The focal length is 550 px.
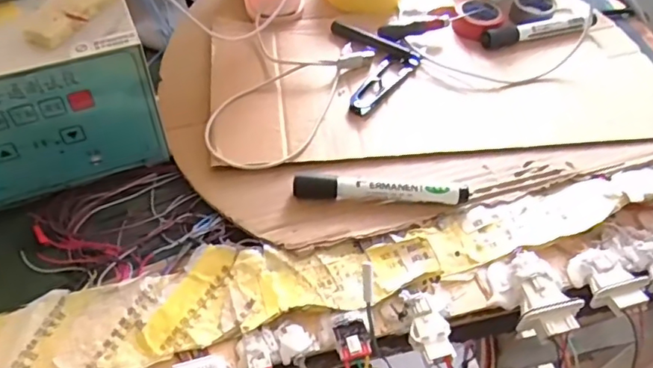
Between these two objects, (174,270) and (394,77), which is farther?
(394,77)

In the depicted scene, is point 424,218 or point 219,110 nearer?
point 424,218

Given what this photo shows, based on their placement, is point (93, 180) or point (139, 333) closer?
point (139, 333)

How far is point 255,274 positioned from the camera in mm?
390

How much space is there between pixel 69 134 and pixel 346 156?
215 millimetres

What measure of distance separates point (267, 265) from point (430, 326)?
0.397 ft

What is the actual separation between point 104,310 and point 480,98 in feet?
1.19

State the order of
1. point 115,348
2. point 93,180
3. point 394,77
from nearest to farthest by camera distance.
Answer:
point 115,348
point 93,180
point 394,77

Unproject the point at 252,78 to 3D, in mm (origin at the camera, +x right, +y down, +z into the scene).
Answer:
(-69, -99, 514)

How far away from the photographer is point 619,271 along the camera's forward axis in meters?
0.39

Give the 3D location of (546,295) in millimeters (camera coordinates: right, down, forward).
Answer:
(149, 75, 375)

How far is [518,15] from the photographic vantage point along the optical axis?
59.5cm

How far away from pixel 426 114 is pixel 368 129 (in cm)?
5.8

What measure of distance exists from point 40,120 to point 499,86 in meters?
0.39

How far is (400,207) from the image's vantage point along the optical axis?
16.74 inches

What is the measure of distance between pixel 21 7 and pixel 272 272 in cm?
25.8

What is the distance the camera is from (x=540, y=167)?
18.12 inches

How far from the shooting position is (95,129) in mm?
411

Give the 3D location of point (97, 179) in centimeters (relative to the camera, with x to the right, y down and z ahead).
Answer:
(-18.9, -0.3, 45.1)

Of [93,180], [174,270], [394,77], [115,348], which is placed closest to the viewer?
[115,348]

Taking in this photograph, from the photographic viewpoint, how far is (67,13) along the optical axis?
1.220 ft

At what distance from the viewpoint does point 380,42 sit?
0.54 metres

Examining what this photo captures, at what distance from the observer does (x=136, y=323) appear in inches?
14.32
